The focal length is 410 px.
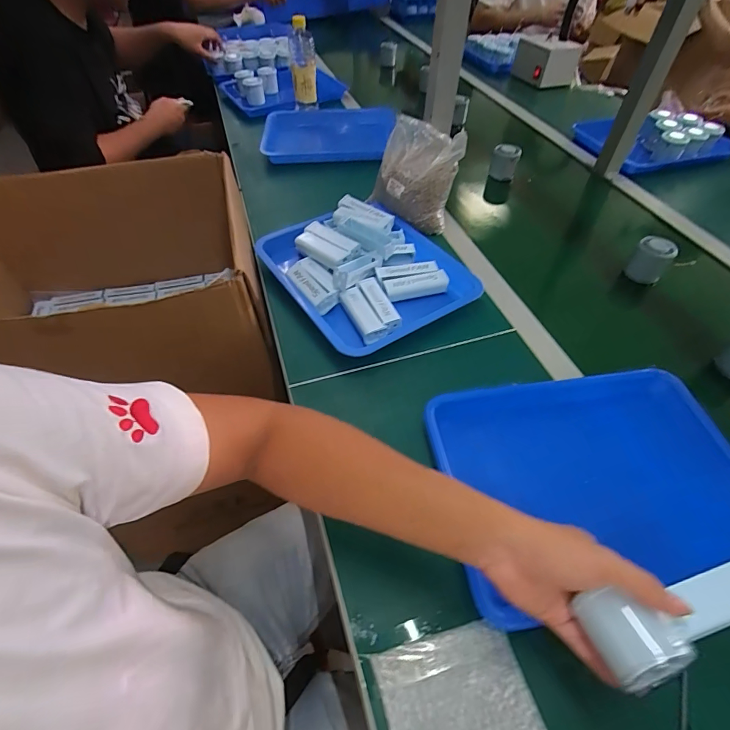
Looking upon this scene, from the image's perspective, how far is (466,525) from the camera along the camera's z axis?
1.041ft

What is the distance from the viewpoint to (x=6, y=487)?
7.20 inches

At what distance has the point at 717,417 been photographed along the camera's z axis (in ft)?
3.34

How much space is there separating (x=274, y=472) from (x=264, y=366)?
42.6cm

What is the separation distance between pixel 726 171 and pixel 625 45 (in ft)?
4.49

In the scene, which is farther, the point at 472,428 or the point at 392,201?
the point at 392,201

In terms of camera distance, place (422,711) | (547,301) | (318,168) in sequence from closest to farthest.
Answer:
(422,711) < (318,168) < (547,301)

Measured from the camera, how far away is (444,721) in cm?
33.9

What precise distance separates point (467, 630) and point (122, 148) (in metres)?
1.44

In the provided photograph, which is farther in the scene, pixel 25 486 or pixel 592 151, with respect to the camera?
pixel 592 151

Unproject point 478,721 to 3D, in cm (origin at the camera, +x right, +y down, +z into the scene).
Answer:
(9.3, 29.2, 33.8)

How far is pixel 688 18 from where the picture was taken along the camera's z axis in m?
0.75

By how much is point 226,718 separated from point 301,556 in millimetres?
234

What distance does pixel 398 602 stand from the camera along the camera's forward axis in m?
0.43

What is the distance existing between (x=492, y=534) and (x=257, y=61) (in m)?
1.60

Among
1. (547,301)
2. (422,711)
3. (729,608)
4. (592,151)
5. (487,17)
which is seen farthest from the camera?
(487,17)

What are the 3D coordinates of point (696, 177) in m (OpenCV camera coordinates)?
(0.832, -0.471, 1.037)

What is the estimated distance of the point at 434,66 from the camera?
69.6cm

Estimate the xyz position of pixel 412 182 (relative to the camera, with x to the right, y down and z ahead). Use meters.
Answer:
(0.084, -0.326, 0.737)

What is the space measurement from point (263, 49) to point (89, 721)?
66.04 inches

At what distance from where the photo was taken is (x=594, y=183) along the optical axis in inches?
38.39

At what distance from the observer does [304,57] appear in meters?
1.08

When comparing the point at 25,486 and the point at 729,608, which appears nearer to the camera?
the point at 25,486
